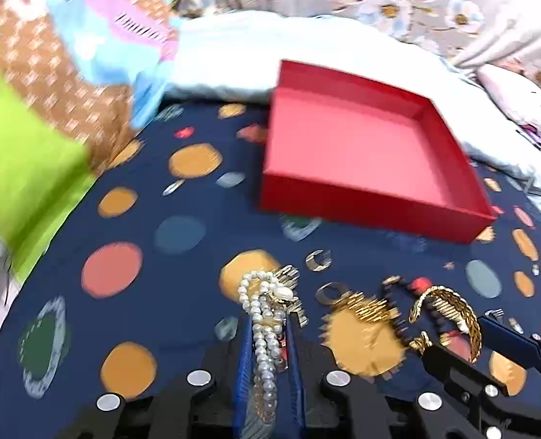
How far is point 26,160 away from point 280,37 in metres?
0.755

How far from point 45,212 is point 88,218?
0.042 meters

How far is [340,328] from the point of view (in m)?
0.196

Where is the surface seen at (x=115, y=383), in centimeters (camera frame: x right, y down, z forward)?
(-9.4, 9.7, 14.2)

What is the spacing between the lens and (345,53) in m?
0.727

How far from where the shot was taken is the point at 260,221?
0.258 meters

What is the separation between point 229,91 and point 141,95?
0.416 feet

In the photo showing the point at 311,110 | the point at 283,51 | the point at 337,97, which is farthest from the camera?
the point at 283,51

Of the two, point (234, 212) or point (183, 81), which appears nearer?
point (234, 212)

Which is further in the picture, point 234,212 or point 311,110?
point 311,110

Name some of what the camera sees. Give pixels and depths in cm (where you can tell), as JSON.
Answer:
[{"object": "tray", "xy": [365, 214], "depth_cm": 25.7}, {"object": "bangle", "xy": [458, 304]}, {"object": "white pearl strand", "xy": [256, 287]}]

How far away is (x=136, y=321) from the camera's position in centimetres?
17.5

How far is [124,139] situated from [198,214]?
0.530 feet

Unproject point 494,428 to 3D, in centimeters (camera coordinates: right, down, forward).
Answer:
(8.6, 7.7, 6.8)

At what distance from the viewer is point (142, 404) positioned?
6.3 cm

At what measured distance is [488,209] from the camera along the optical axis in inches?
10.16

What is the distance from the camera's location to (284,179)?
0.235 m

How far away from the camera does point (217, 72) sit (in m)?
0.429
